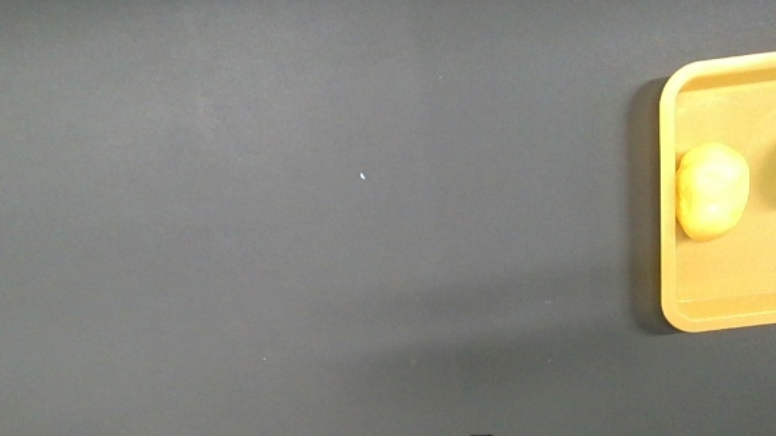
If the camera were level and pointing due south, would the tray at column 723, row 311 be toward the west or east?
west
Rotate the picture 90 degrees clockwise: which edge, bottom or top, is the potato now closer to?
bottom
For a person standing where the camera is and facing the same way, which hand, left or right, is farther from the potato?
left
